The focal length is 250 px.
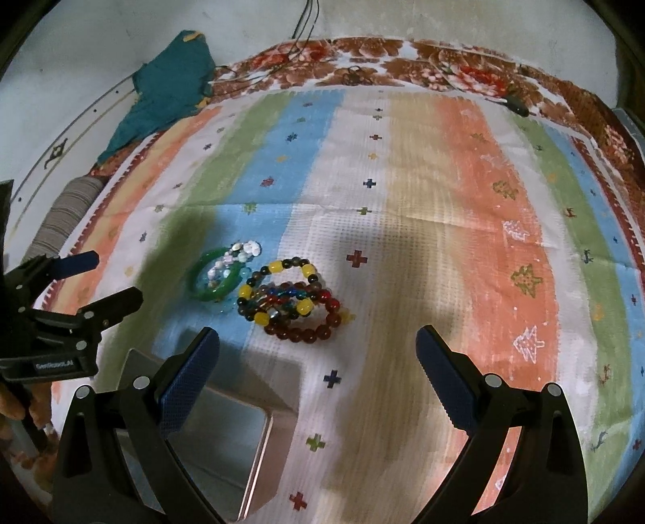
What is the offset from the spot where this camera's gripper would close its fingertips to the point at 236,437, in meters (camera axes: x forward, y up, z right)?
(-0.012, -0.069, -0.053)

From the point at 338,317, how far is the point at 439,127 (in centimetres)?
36.6

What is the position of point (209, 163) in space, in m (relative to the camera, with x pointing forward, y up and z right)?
(0.392, 0.181, -0.205)

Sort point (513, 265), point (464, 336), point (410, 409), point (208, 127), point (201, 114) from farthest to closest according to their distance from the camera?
point (201, 114), point (208, 127), point (513, 265), point (464, 336), point (410, 409)

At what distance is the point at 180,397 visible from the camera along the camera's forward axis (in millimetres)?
68

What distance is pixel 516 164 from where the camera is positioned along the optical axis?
28.3 cm

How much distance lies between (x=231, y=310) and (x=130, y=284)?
0.188m

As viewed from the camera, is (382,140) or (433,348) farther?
(382,140)

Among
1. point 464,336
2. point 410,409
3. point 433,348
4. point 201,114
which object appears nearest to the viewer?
point 433,348

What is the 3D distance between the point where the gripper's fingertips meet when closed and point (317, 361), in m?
0.084

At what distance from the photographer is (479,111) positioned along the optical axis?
1.226 ft

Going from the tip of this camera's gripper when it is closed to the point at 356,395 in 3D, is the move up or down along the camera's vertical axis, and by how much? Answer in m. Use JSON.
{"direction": "down", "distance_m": 0.069}

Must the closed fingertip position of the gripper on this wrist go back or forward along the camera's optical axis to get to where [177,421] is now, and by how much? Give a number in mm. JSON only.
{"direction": "back", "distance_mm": 68}

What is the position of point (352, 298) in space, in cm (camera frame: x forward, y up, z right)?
(22.2, -3.1, 2.7)

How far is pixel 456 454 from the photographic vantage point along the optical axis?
0.133 metres

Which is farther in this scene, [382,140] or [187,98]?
[187,98]

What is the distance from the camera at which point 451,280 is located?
0.699 ft

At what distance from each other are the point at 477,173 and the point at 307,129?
28.6 centimetres

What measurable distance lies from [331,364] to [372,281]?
0.276 ft

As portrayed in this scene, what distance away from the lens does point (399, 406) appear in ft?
0.547

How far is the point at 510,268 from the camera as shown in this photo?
0.679 ft

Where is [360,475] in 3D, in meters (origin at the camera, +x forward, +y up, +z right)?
(0.139, -0.164, 0.030)

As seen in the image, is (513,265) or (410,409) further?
(513,265)

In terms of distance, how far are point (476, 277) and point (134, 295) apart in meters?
0.290

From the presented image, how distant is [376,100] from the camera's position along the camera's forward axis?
0.422 m

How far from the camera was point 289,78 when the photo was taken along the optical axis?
560 mm

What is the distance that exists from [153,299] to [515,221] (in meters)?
0.461
